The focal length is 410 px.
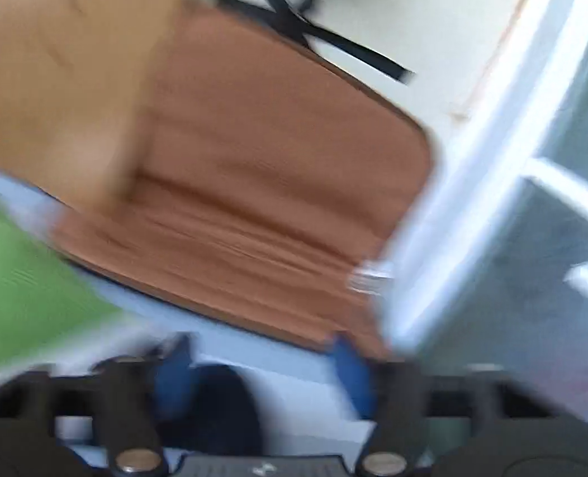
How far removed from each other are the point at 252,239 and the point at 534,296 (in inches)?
12.93

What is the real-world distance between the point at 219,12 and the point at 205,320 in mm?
315

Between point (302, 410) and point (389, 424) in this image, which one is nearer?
point (389, 424)

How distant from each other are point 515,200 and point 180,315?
386 mm

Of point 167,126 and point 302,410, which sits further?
point 167,126

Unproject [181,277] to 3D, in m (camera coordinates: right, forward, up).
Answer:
(-0.108, 0.399, -0.038)

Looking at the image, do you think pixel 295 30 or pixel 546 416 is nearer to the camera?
pixel 546 416

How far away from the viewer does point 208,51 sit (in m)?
0.413

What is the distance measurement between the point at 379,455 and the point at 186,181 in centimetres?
43.7

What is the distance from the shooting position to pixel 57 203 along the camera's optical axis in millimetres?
425

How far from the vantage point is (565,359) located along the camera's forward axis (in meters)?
0.334

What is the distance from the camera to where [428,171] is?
53.6 cm

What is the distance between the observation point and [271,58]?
1.414 feet

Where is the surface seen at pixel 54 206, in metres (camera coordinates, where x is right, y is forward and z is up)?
(-0.262, 0.414, 0.037)

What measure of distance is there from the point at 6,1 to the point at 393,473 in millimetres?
527

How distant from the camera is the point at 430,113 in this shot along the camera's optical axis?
1.681ft

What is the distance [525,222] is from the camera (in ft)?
1.399

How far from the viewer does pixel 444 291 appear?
1.653 ft

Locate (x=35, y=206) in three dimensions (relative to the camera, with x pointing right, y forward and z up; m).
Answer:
(-0.275, 0.395, 0.036)

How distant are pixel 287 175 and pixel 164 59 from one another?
0.193 meters

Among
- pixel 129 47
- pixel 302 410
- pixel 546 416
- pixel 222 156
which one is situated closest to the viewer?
pixel 546 416

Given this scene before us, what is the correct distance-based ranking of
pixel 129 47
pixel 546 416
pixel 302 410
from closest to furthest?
pixel 546 416 < pixel 302 410 < pixel 129 47

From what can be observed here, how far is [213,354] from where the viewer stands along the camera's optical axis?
345 mm
